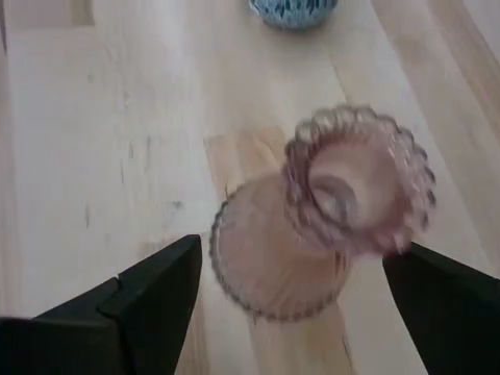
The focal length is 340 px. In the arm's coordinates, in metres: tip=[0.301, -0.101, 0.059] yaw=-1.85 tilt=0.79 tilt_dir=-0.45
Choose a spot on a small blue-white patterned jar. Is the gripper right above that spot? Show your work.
Small blue-white patterned jar: pixel (297, 20)
Spot straight below the gripper: (295, 249)
Gap right in the picture: about 0.014 m
Gap up in the picture: about 0.143 m
Picture right, in the arm's axes = (cos(yaw), sin(yaw)) = (cos(-1.85), sin(-1.85)) = (-0.276, -0.961)
Picture up, in the arm's axes = (-sin(yaw), cos(yaw)) = (0.961, -0.276)
Move = gap right * picture right + gap up * picture up = 0.014 * (-0.276, -0.961) + 0.143 * (0.961, -0.276) = (0.134, -0.053) m
Target = tip + move = (0.301, -0.101) + (0.134, -0.053) = (0.435, -0.154) m
Distance to move = sqrt(0.134^2 + (-0.053)^2) = 0.144 m
Lined up (within 0.02 m)? 0.144 >= 0.02, so no
